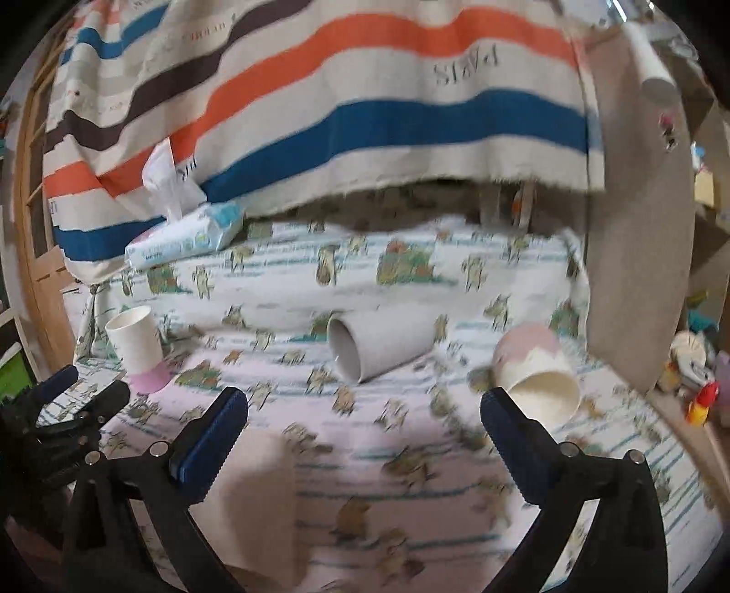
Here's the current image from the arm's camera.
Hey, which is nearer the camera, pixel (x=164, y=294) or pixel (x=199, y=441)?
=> pixel (x=199, y=441)
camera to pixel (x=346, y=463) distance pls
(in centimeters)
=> approx. 21.3 cm
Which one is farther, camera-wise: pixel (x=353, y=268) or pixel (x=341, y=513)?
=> pixel (x=353, y=268)
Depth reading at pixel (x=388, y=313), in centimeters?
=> approx. 31.8 cm
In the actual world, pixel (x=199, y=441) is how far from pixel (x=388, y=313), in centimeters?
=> approx. 26.3 cm
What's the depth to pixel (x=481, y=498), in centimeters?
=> approx. 16.4 cm
